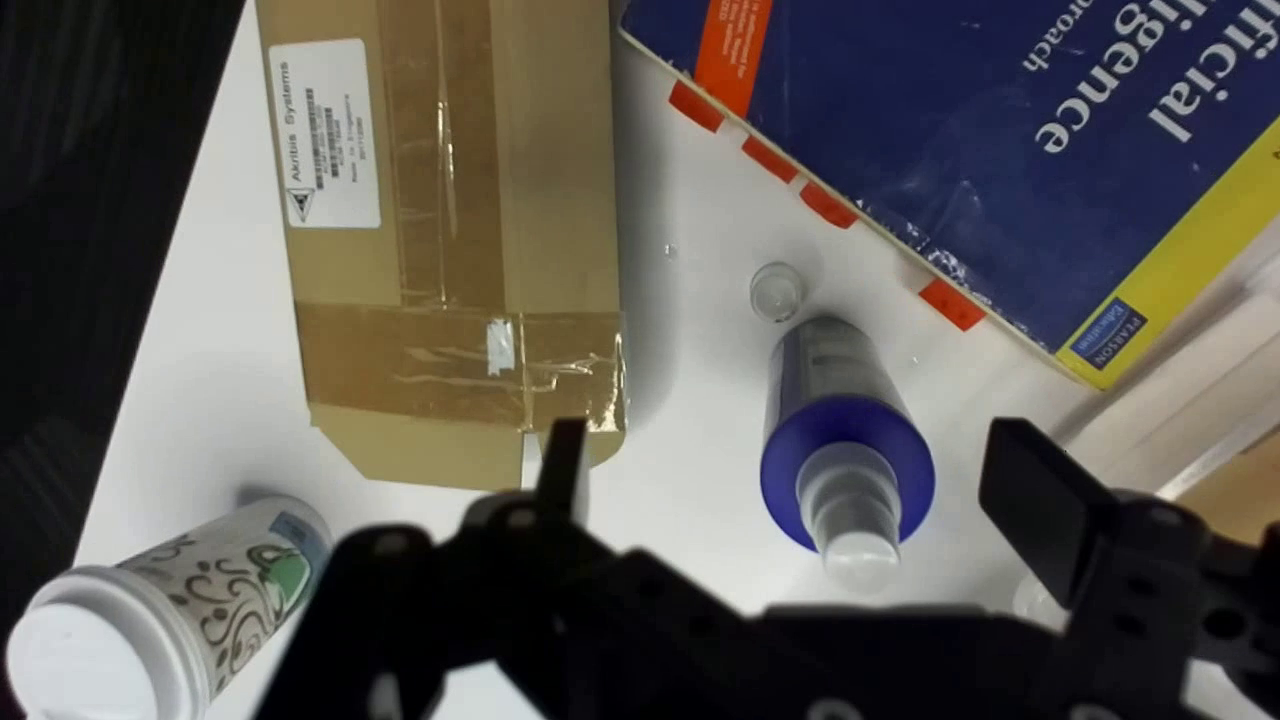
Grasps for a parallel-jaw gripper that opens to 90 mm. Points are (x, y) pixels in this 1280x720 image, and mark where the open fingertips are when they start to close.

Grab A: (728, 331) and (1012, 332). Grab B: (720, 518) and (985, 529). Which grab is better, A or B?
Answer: B

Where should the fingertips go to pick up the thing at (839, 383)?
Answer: [[760, 515], [938, 482]]

